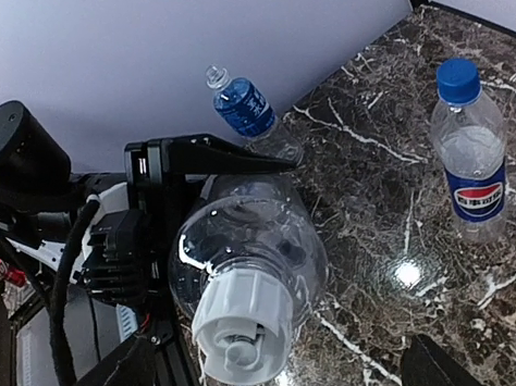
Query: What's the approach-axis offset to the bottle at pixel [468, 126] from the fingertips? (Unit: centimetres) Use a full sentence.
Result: The along-axis distance from the fingertips to the bottle at pixel [468, 126] works out to 17.1cm.
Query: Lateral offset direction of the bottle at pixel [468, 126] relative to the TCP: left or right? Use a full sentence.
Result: For alignment with the bottle at pixel [468, 126], the direction of travel is right.
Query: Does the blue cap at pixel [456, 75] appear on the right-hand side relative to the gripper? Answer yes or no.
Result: yes
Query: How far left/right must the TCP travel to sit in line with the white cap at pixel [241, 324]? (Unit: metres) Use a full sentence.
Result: Taken left-right from the claw, the white cap at pixel [241, 324] is located 0.011m to the left.
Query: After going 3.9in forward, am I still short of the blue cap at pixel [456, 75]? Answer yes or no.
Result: yes
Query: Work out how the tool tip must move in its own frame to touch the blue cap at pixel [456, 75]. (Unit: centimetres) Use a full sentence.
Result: Measured from the fingertips in the gripper frame, the blue cap at pixel [456, 75] lies 11.8cm to the right, 4.6cm up and 16.8cm forward.
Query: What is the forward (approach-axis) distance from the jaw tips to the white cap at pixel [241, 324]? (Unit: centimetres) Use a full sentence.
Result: Along the tool axis, the white cap at pixel [241, 324] sits beyond the tool tip by 1.2cm.
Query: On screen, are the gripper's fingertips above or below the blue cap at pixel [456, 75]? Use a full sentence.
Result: In the image, the gripper's fingertips are below the blue cap at pixel [456, 75].
